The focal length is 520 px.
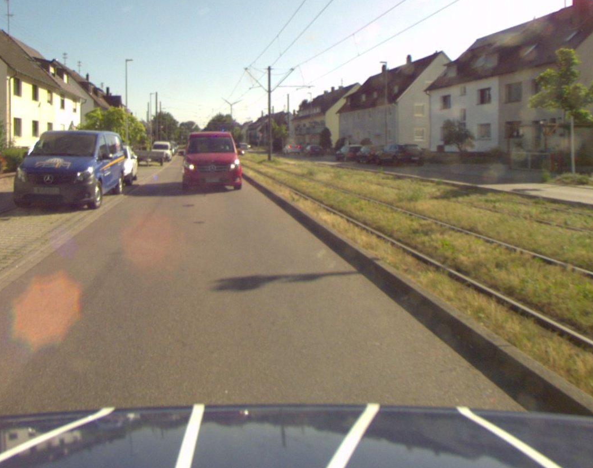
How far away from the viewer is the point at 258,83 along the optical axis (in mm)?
37235

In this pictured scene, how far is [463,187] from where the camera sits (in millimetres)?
20271

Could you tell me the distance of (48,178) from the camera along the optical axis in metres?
10.3

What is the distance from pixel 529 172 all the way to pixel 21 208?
84.0ft

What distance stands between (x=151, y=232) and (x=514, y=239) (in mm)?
6193

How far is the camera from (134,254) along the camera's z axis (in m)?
7.69

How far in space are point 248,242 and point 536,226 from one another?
582 centimetres

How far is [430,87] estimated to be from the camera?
170 feet

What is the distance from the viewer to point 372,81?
77535 mm

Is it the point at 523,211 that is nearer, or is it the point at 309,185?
the point at 523,211

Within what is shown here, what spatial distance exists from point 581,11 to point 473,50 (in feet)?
50.6

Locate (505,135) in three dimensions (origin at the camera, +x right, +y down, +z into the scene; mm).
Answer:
(14864, -7576, 41187)

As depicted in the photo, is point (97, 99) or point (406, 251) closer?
point (406, 251)

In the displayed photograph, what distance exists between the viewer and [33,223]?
976cm

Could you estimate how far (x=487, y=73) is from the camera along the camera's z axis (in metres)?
42.9

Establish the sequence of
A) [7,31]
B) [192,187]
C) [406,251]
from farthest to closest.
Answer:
[7,31] > [192,187] > [406,251]

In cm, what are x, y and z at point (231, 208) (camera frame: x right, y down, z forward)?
(-177, -68, 1311)

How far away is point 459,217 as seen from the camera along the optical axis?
1194cm

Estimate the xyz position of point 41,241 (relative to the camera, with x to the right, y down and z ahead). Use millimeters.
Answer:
(-4350, 165, 8187)

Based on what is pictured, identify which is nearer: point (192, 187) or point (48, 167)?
point (48, 167)

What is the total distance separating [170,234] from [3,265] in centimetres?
315

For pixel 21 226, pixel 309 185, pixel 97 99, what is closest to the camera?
pixel 21 226

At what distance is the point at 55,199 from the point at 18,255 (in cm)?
344
